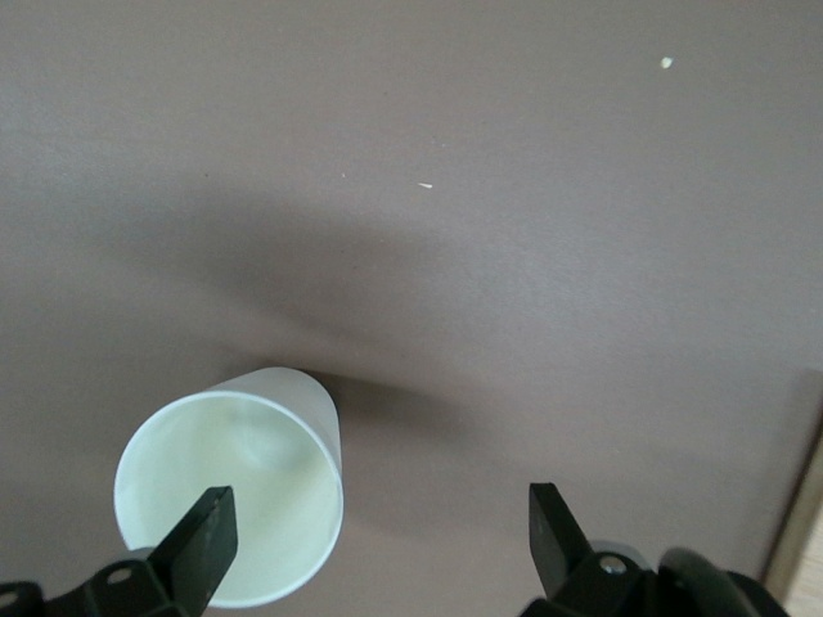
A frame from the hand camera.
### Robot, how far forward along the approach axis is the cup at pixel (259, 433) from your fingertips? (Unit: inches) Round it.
3 in.

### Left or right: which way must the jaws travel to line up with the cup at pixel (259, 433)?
Left.

